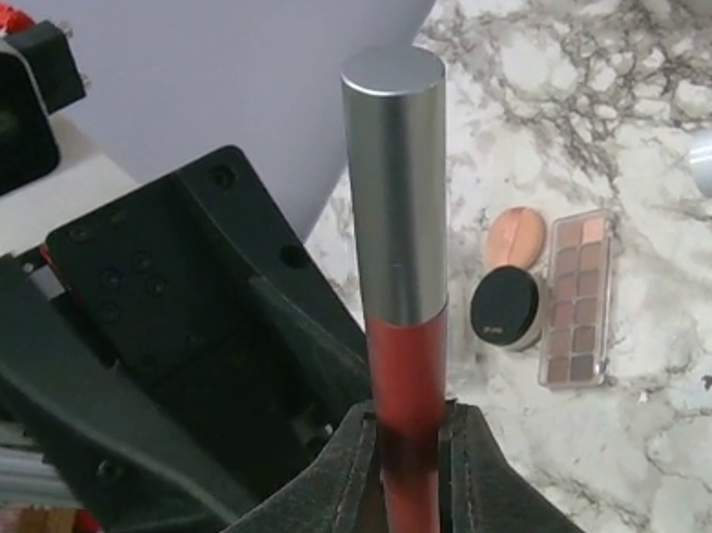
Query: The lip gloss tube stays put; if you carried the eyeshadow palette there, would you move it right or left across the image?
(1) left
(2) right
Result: (1) left
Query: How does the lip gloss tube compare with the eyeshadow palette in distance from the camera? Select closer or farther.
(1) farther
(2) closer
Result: (2) closer
